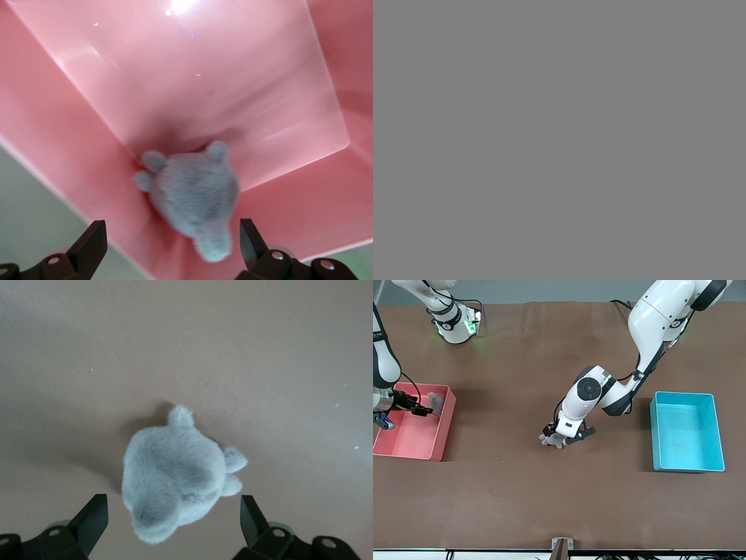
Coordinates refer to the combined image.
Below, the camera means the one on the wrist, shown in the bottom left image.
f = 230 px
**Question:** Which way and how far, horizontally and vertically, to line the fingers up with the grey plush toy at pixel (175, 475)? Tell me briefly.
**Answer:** The offset is 0.000 m to the right and 0.020 m up.

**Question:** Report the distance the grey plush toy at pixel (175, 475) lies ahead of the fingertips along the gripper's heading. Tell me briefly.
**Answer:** 0.011 m in the pointing direction.

